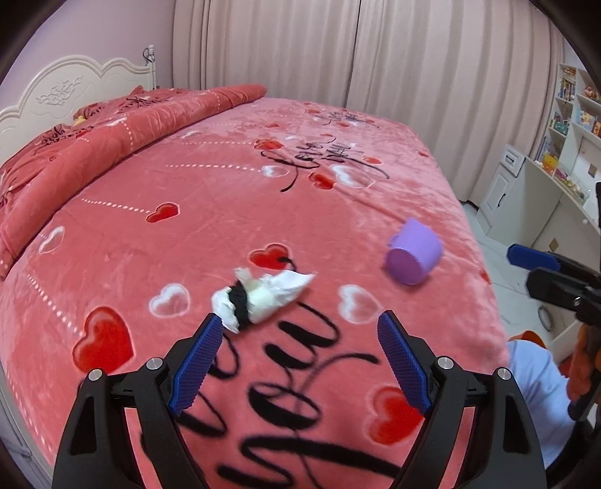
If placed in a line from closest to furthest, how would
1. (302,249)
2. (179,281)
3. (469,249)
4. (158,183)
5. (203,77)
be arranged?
(179,281), (302,249), (469,249), (158,183), (203,77)

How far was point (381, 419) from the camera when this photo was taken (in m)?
0.156

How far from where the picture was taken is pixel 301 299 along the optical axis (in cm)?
23.8

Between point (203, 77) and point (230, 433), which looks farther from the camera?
point (203, 77)

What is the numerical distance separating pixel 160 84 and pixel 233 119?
5.142 feet

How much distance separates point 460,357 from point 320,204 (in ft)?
0.996

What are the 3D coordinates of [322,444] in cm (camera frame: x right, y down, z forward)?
(2.0, 14.8, 14.1)

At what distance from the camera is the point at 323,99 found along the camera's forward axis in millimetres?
1414

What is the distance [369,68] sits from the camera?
1104 millimetres

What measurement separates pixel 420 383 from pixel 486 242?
1.831 meters

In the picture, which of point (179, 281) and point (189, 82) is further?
point (189, 82)

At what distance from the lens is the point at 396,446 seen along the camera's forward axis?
0.135m

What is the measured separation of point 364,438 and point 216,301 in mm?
177

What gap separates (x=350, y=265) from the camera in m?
0.279

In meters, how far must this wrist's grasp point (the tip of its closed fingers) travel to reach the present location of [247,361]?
0.093

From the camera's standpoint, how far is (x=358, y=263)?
0.925 feet

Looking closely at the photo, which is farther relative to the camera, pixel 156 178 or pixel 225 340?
pixel 156 178

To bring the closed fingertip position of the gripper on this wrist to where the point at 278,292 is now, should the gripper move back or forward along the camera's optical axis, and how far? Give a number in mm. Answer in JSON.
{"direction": "forward", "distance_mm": 80}

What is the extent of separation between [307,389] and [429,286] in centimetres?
19.8

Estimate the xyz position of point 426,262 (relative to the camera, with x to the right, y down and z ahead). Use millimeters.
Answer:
(144, 3, 231)

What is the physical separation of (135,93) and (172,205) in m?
1.642

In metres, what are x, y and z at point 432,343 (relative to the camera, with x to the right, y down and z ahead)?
(0.143, 0.090, 0.206)

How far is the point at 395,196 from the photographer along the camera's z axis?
0.426 metres

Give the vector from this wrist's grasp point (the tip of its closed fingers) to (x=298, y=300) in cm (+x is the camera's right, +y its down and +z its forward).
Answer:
(0.0, 0.8, 10.6)

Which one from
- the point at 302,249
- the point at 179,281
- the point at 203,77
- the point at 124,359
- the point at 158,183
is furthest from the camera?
the point at 203,77

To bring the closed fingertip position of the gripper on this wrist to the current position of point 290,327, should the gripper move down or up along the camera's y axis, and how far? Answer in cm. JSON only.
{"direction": "down", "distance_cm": 3.1}

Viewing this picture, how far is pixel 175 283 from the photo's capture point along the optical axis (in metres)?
0.242
